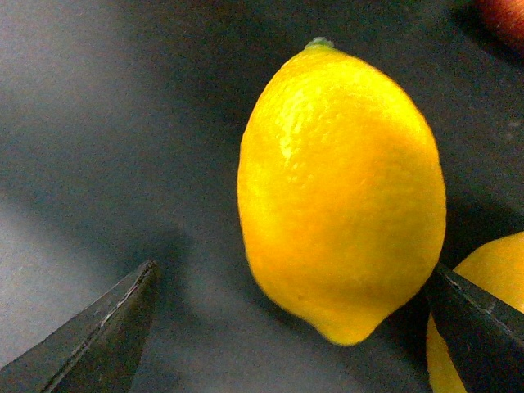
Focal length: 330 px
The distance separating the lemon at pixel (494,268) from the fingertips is 7 cm.
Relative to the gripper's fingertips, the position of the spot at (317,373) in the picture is lower.
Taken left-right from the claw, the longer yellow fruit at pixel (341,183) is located 1 cm right.
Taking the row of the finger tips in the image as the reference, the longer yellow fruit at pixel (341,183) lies above it.
